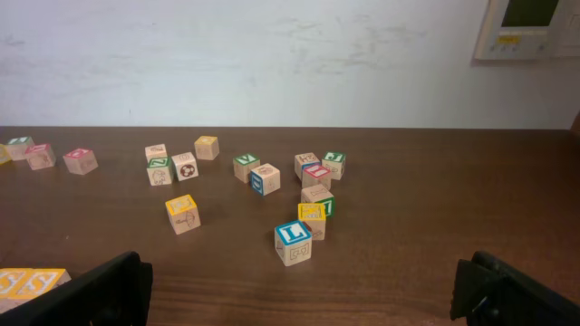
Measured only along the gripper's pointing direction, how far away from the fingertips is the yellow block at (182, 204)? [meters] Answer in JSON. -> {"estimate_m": 0.223}
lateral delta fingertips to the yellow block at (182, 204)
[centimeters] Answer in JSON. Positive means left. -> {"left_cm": 12.6}
